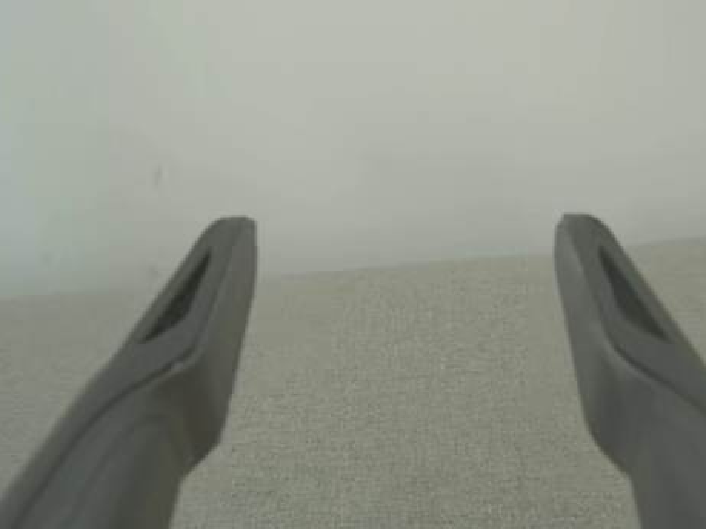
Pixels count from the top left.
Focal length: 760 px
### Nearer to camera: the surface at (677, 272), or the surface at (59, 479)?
Closer: the surface at (59, 479)

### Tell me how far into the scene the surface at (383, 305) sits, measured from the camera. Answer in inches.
16.1 in from the camera.

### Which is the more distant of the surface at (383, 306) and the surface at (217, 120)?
Farther: the surface at (217, 120)

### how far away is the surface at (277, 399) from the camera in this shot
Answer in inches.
It's roughly 14.0 in from the lens.

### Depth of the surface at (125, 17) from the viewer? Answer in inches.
About 20.6 in from the camera.

